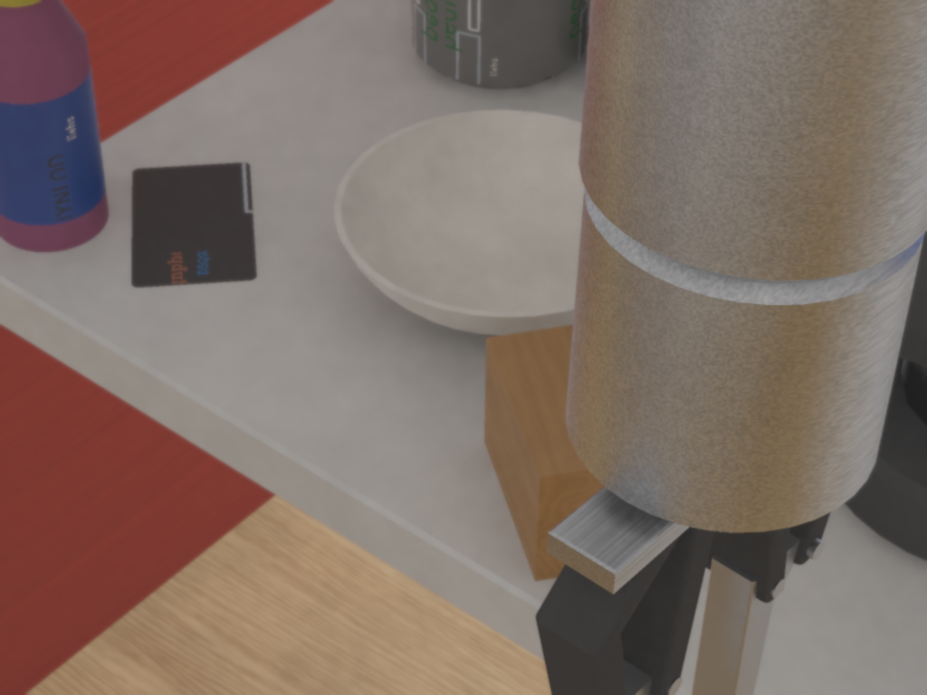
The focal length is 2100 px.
Pixel 101,191 lies at roughly 924mm from the camera.
The image puts the card at 192,225 at a depth of 935mm.
The depth of the bowl at 471,219 is 935mm.
Comparing how far pixel 11,238 and pixel 874,222 are from the camera, the nearer is pixel 874,222.
